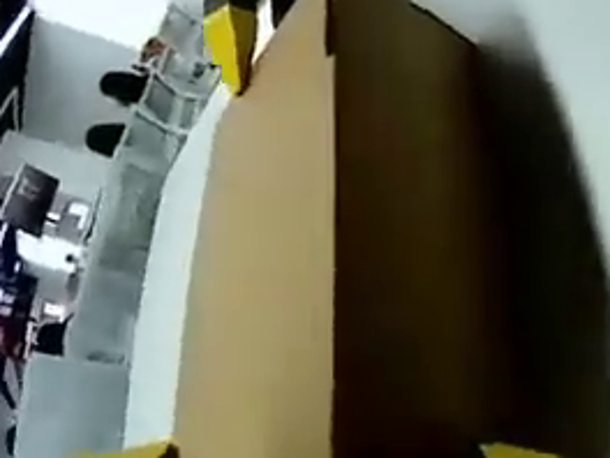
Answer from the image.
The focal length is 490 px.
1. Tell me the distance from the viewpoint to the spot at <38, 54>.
The range from the camera to the spot at <38, 54> is 534.6 centimetres.
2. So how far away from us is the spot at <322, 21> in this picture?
The camera sees the spot at <322, 21> at a depth of 18.3 centimetres.
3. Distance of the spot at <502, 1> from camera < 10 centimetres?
No
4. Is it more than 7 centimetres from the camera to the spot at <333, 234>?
Yes
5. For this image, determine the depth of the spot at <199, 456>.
The depth at the spot at <199, 456> is 17.7 centimetres.
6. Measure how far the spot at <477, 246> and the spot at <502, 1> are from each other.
The vector from the spot at <477, 246> to the spot at <502, 1> has a length of 15.2 centimetres.
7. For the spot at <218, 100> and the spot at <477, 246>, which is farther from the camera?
Depth comparison of the spot at <218, 100> and the spot at <477, 246>: the farther is the spot at <218, 100>.
